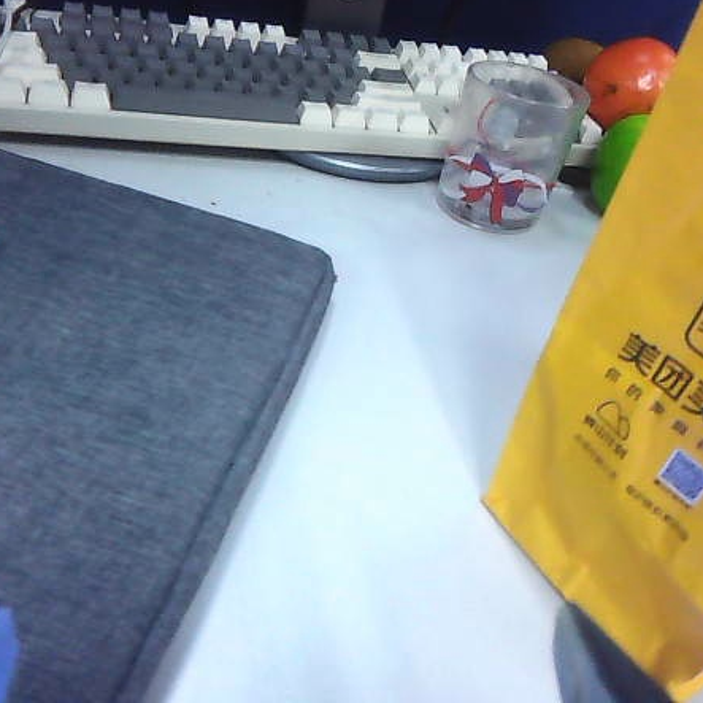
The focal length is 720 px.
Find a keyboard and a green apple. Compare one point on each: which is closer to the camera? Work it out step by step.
Keyboard: pixel (80, 72), depth ≈ 45.9 cm
Green apple: pixel (619, 140), depth ≈ 50.7 cm
Comparison: 45.9 < 50.7
Closer: keyboard
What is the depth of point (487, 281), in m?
0.429
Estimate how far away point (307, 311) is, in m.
0.332
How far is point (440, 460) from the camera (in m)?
0.303
